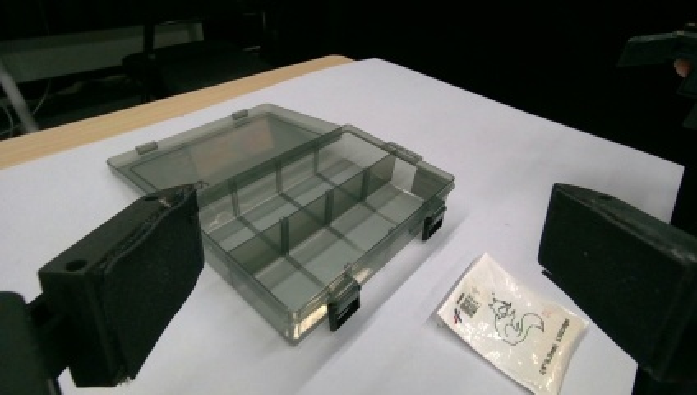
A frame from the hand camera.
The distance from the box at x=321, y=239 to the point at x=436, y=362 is 5.1 inches.
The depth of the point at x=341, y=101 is 20.5 inches.
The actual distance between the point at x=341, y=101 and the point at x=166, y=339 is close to 15.3 inches.
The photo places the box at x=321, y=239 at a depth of 11.9 inches.
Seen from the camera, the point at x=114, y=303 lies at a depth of 2.2 inches.
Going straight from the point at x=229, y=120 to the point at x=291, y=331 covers 11.7 inches.
